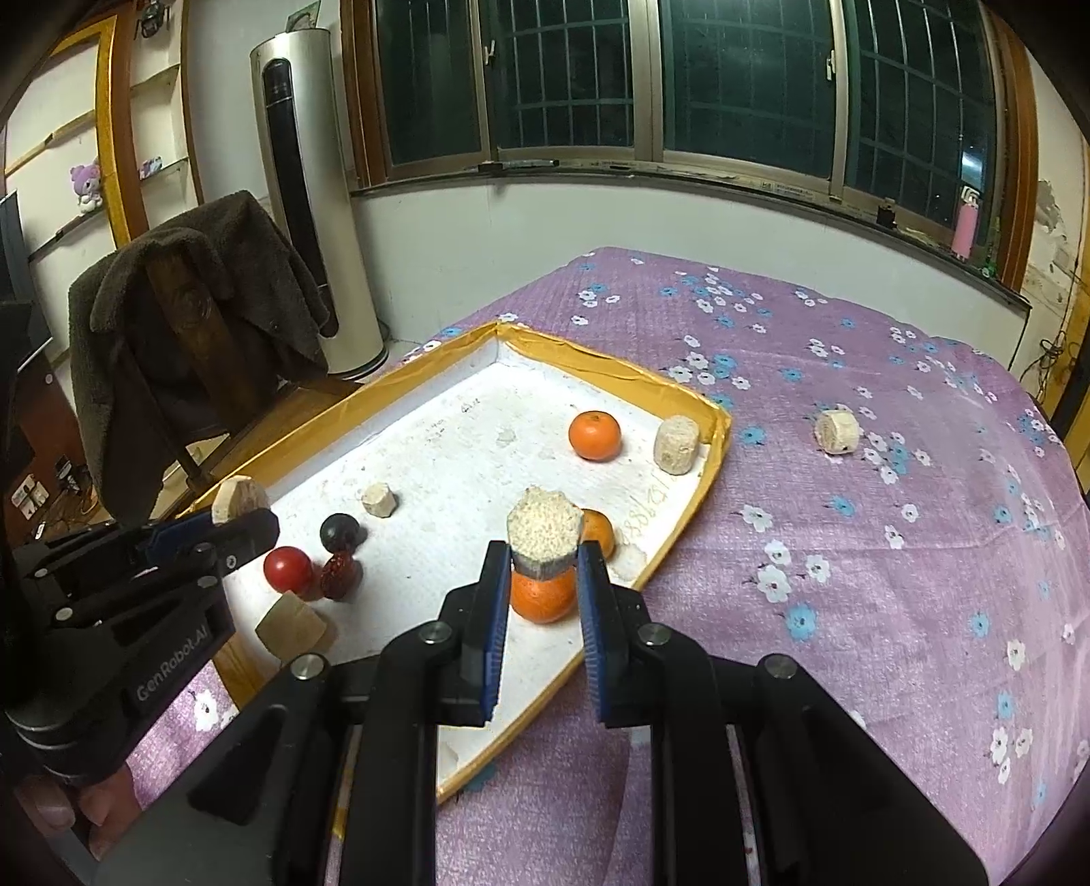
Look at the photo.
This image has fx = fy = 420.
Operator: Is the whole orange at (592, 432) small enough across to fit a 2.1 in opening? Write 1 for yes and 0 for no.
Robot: 1
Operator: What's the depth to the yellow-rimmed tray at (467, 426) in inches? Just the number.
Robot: 12.1
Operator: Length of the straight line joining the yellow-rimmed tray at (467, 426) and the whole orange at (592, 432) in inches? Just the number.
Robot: 3.8
